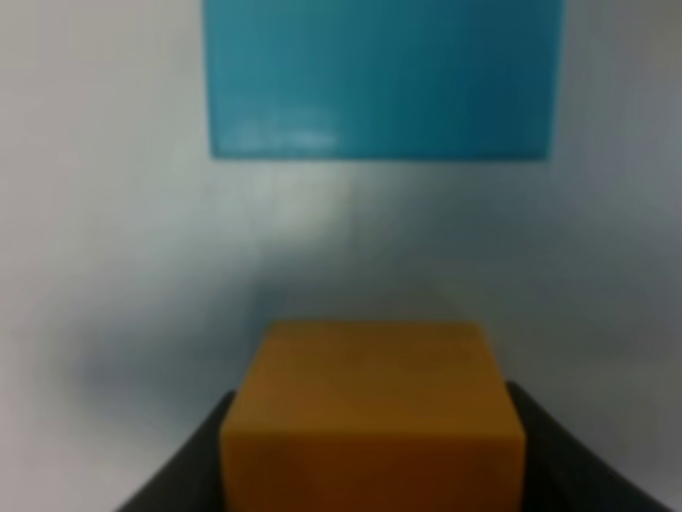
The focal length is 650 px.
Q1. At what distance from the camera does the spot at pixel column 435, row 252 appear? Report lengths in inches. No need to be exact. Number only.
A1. 5

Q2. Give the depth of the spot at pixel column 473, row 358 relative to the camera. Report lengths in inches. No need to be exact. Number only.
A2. 5

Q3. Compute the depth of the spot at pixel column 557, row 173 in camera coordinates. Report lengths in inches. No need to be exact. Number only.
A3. 5

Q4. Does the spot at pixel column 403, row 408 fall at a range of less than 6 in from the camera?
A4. Yes

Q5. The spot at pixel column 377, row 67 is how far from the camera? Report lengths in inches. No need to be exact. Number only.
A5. 5

